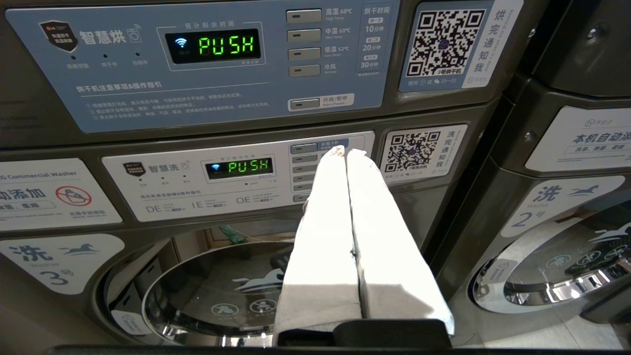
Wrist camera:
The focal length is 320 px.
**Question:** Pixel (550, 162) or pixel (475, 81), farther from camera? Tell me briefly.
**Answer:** Pixel (550, 162) is the farther one.

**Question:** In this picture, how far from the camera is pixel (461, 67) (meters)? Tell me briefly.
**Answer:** Depth: 0.323 metres.

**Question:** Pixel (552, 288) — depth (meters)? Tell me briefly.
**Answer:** Roughly 0.830 metres.

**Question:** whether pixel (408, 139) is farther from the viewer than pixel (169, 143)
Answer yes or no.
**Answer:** Yes.

